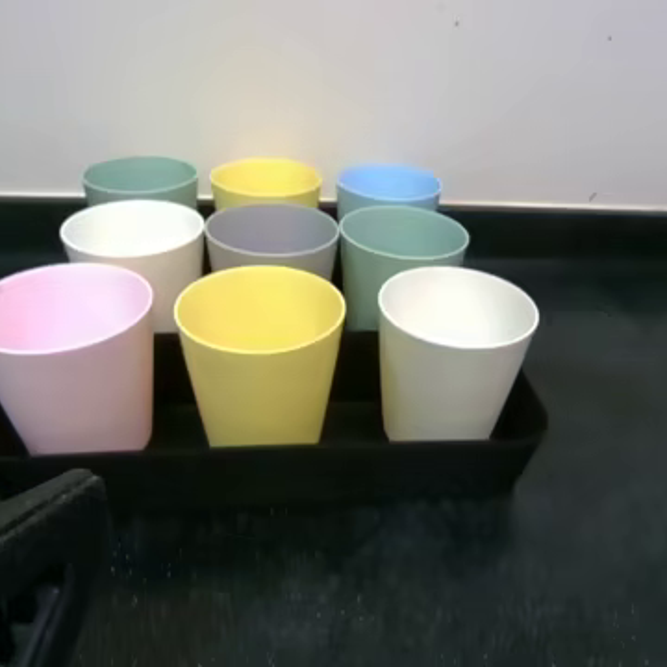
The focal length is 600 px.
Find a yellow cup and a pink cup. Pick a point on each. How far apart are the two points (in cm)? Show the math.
Yellow cup: at (260, 314), depth ≈ 29.8 cm
Pink cup: at (54, 325), depth ≈ 28.7 cm
Offset across the image ≈ 9.7 cm
Depth offset = 29.8 − 28.7 = 1.1 cm
Straight-line distance = √(offset across the image² + depth offset²) = √(9.7² + 1.1²) = 9.8 cm
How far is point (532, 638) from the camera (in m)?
0.24
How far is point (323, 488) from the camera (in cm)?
27.9
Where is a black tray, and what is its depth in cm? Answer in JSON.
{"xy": [356, 469], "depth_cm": 27.3}
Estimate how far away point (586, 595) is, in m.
0.25
